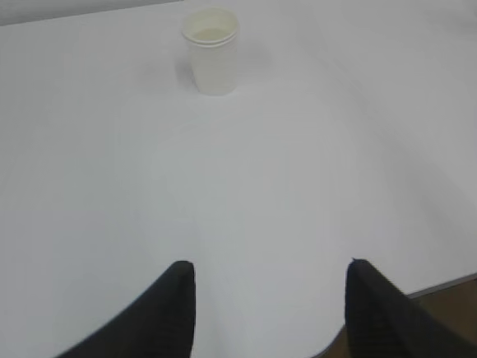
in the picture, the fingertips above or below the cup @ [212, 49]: Below.
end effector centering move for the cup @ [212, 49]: 6.4 centimetres to the left and 4.9 centimetres up.
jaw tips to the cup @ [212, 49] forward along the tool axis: 39.3 centimetres.
